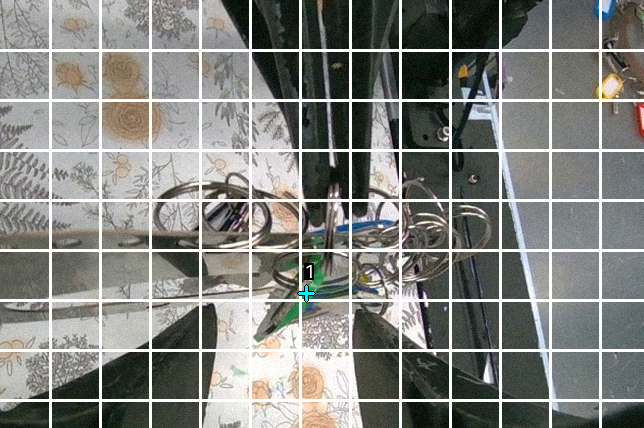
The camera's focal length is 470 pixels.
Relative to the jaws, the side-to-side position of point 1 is 0.7 cm to the right.
